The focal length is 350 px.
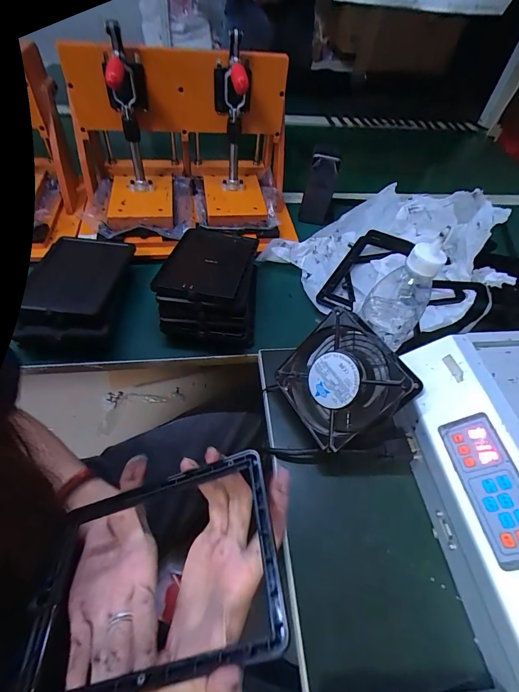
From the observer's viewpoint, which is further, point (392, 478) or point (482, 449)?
point (392, 478)

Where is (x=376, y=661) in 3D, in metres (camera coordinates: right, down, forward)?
(0.097, 0.261, 0.290)

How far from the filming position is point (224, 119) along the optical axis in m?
0.57

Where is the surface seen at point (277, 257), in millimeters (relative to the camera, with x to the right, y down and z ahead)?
(31, -153, 607)

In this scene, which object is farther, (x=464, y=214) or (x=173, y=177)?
(x=173, y=177)

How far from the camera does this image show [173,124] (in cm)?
58.1

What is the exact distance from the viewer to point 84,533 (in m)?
0.32

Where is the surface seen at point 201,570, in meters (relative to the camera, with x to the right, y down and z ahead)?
(-0.043, 0.169, 0.264)

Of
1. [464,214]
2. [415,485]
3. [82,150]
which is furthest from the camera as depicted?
[82,150]

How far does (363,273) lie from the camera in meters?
0.59

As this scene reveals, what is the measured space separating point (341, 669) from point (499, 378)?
0.948 feet

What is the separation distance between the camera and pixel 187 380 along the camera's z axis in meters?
1.33

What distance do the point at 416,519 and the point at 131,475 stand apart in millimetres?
289

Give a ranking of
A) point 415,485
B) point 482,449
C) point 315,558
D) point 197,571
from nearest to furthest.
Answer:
point 197,571 < point 482,449 < point 315,558 < point 415,485

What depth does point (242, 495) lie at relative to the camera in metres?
0.27

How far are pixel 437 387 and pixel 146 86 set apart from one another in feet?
1.91

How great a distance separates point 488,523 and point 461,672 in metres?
0.13

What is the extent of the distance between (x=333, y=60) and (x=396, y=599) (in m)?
2.91

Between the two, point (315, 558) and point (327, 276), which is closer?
point (315, 558)

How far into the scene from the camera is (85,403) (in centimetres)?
120.9

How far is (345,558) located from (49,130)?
2.368ft

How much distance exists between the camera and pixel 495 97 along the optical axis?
3.260 ft

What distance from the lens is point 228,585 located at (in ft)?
0.76
